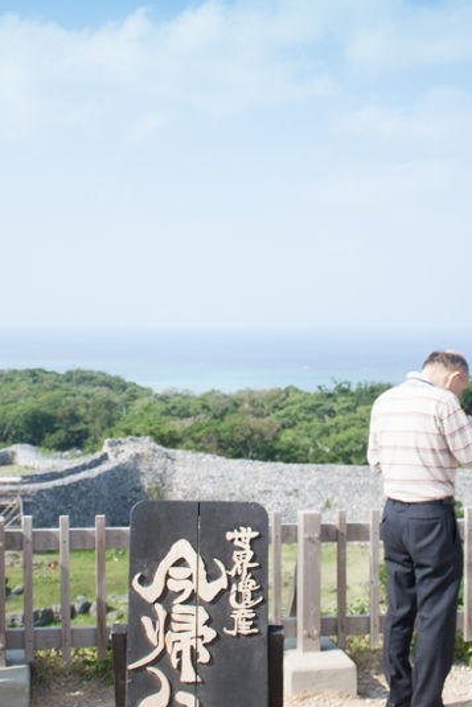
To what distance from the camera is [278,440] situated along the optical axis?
2718 cm

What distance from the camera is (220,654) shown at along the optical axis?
3140mm

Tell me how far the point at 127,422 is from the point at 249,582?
27.9 m

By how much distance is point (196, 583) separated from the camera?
315cm

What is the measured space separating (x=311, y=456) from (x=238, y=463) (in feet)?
11.6

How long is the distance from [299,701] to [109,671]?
118 cm

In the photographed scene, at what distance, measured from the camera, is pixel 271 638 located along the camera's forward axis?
320 cm

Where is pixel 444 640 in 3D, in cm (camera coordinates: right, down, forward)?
(109, 150, 451)

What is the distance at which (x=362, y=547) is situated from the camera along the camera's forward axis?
17147 millimetres

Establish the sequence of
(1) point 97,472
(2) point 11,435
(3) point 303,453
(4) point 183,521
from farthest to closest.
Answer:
1. (2) point 11,435
2. (3) point 303,453
3. (1) point 97,472
4. (4) point 183,521

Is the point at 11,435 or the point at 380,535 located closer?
the point at 380,535

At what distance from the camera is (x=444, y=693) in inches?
206

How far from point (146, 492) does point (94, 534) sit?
1759cm

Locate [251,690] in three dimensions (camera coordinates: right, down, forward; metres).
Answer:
(0.06, 1.22, 3.13)

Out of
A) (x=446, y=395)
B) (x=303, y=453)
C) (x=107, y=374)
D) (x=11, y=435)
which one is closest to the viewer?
(x=446, y=395)

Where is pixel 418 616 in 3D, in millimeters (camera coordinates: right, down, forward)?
(979, 1415, 4628)

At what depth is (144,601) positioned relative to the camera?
313 cm

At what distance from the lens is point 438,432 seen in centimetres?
439

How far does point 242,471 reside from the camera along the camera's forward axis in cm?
2301

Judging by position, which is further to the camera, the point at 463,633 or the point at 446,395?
the point at 463,633

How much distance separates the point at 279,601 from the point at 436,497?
1.45m

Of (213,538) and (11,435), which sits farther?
(11,435)

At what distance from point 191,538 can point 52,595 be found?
1176cm
